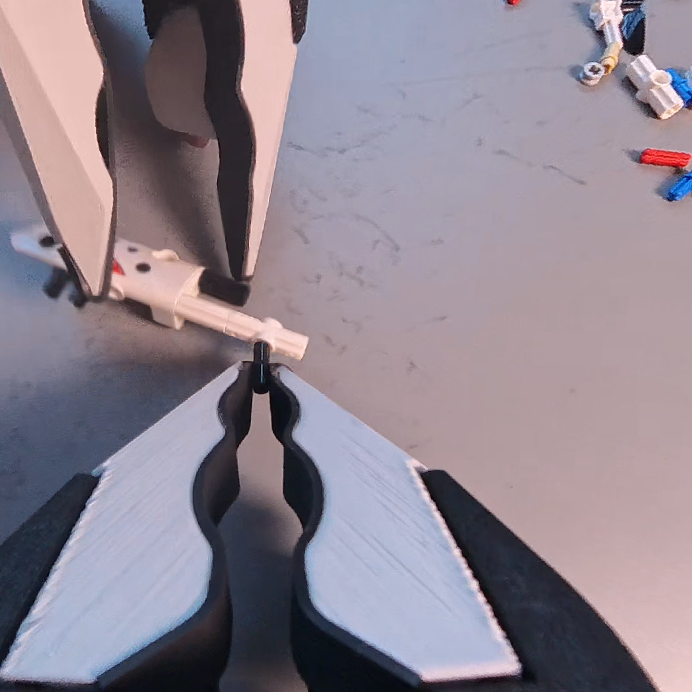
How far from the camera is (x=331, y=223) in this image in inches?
7.65

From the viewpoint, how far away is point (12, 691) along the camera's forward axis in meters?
0.051

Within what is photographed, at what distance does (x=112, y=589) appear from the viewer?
0.066m

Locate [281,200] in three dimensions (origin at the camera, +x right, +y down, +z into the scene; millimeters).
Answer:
(-25, -49, 196)

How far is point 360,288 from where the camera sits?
0.605ft

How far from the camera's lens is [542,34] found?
0.799ft

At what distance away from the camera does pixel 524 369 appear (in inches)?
7.05

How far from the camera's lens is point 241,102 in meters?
0.150

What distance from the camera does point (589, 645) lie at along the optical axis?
0.068 m

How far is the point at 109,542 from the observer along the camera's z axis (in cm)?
7.3

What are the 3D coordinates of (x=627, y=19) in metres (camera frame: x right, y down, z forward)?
(0.103, -0.121, 0.244)

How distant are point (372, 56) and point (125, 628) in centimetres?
22.6

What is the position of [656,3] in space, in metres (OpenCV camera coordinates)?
(0.119, -0.132, 0.257)
